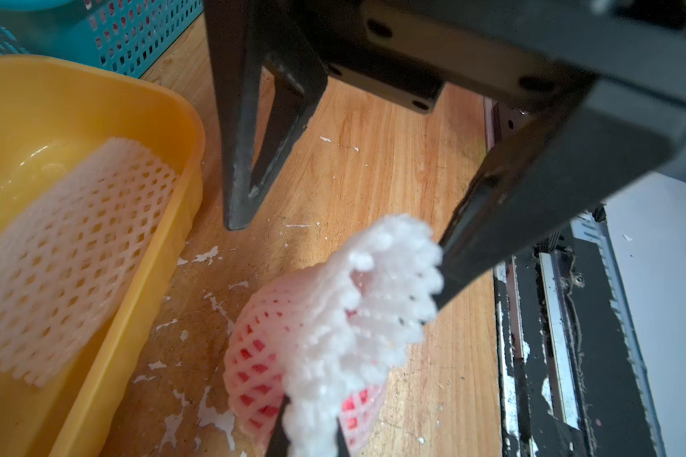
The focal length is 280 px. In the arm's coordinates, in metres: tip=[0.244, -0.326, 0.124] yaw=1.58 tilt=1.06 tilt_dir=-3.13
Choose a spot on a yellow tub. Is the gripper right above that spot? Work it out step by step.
Yellow tub: at (182, 121)
Going straight down, the gripper lands at: (309, 419)
Offset right in the image ~ -0.091 m
Offset up in the image ~ 0.170 m
Image right, in the arm's axes = (cos(yaw), sin(yaw)) = (cos(1.58), sin(1.58)) = (-0.009, 1.000)
Image up, in the arm's axes = (-sin(yaw), cos(yaw)) = (-1.000, -0.009)
Move = offset right * image right + offset up * image up = -0.091 * (-0.009, 1.000) + 0.170 * (-1.000, -0.009) = (-0.169, -0.093) m
New position = tip + move = (0.244, -0.326) + (-0.169, -0.093) = (0.075, -0.419) m
Length of the move = sqrt((-0.169)**2 + (-0.093)**2) = 0.193 m
Lined up (within 0.02 m)? 0.193 >= 0.02, so no
